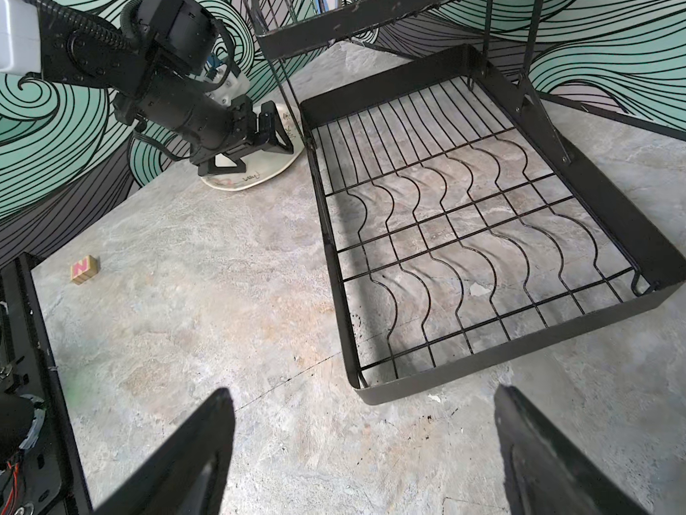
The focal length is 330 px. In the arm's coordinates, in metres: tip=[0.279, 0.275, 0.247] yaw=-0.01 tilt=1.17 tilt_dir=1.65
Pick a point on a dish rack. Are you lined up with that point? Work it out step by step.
Dish rack: pixel (491, 251)
Spot straight below the gripper: (415, 474)
Error right in the picture ≈ 0.101 m
Error up in the picture ≈ 0.176 m
Picture right, in the arm's axes = (cos(yaw), sin(yaw)) = (cos(-0.01), sin(-0.01)) = (1.000, -0.010)
Picture up, in the arm's axes = (-sin(yaw), cos(yaw)) = (0.010, 1.000)
Move = error right × picture right + error up × picture up = 0.101 × (1.000, -0.010) + 0.176 × (0.010, 1.000) = (0.103, 0.175) m
Target = tip + move = (0.279, 0.275) + (0.103, 0.175) = (0.382, 0.450) m
Distance to move = √(0.103² + 0.175²) = 0.203 m
Lined up (within 0.02 m)? 0.203 ≥ 0.02, so no
